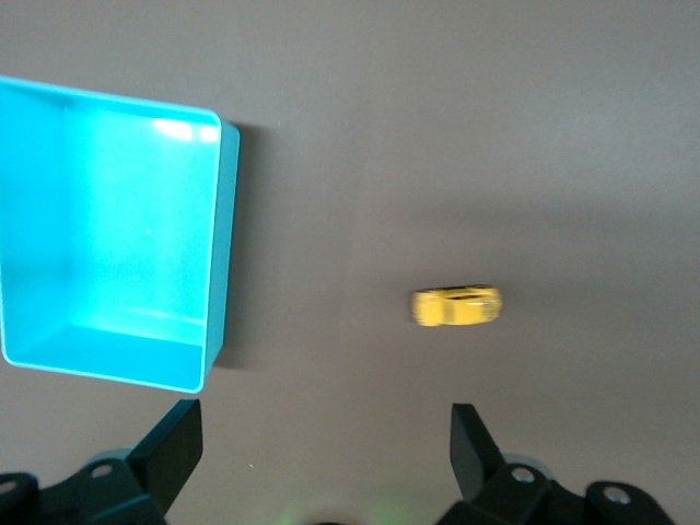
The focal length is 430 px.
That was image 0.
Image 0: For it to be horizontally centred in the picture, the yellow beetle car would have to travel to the left.
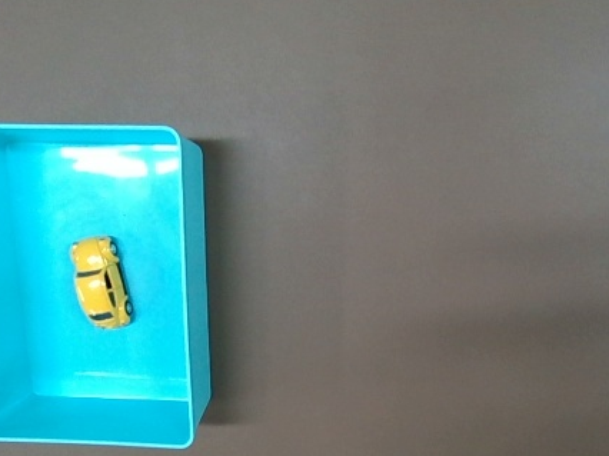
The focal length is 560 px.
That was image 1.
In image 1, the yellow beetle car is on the left.
